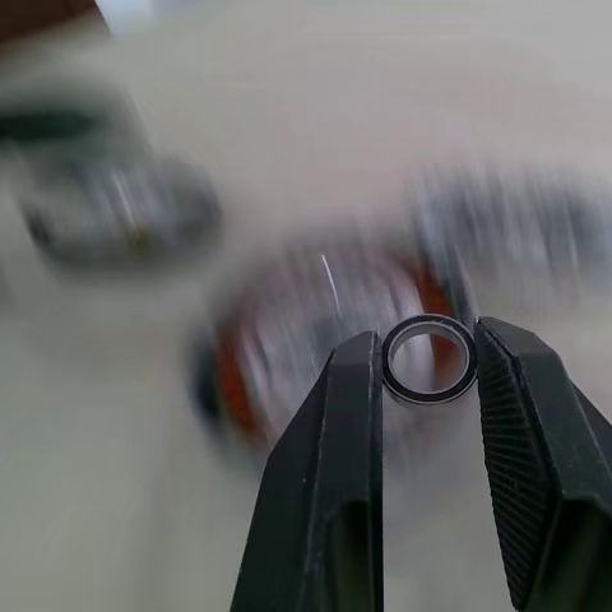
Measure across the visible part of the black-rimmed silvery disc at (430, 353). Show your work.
Real size ≈ 1.8 cm
Edge pixels: (430, 314), (430, 404)
Size in the image = 404 − 314 = 90 px
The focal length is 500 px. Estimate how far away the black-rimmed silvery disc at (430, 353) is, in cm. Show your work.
Depth = focal length × real size / size in the image = 500 × 1.8 / 90 = 10.0 cm
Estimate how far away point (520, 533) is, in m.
0.068
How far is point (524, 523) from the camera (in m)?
0.067
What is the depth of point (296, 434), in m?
0.068
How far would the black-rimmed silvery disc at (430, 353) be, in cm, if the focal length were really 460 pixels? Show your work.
Depth = focal length × real size / size in the image = 460 × 1.8 / 90 = 9.2 cm
